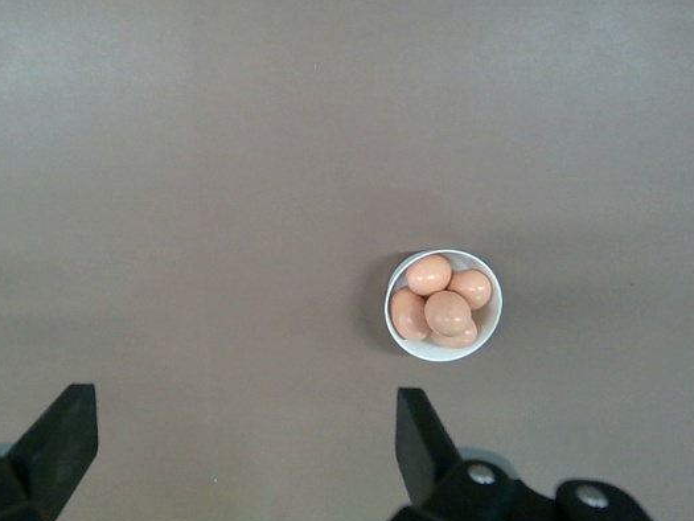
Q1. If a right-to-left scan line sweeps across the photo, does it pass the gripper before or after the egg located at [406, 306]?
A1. after

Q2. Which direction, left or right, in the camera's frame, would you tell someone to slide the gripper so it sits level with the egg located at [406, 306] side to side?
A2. right

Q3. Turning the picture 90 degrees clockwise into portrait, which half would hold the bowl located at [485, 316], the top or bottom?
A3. bottom

